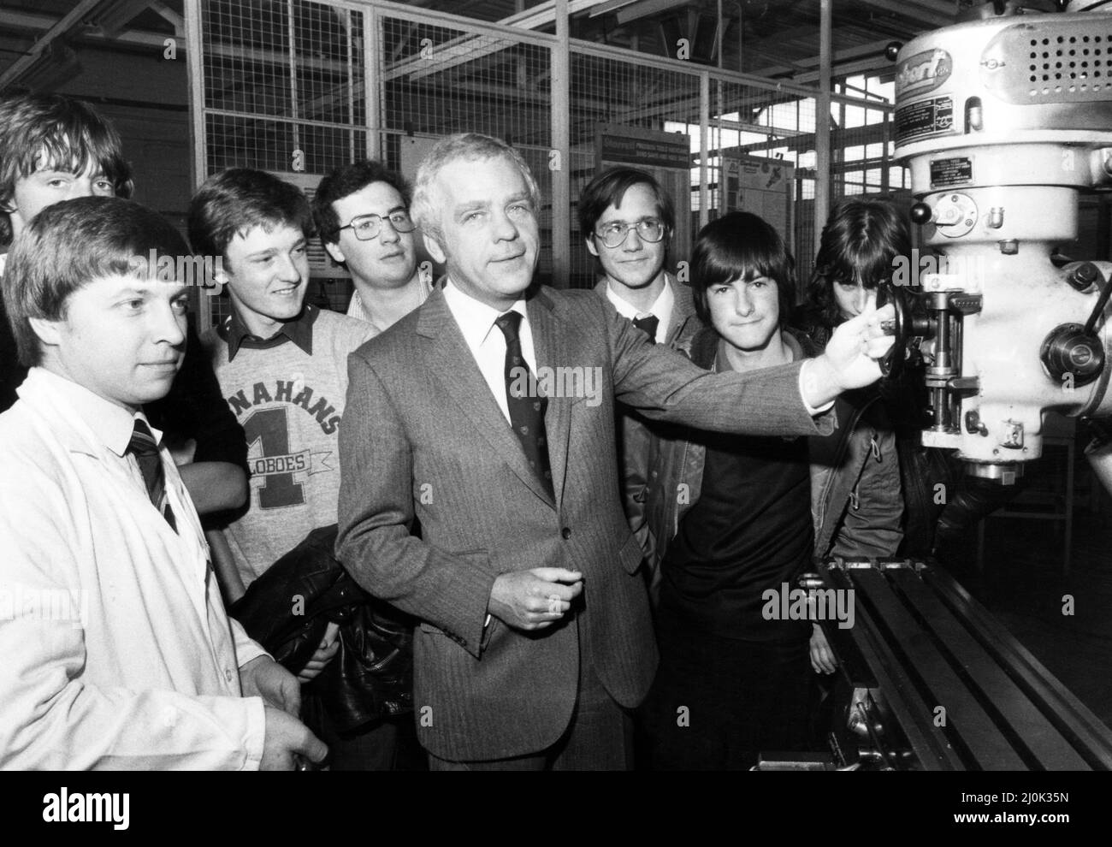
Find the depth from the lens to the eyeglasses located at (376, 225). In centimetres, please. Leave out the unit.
237.3
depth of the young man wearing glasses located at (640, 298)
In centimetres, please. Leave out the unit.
256.6
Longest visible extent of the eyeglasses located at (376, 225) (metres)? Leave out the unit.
0.154
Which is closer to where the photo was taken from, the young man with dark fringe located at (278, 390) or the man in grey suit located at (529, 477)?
man in grey suit
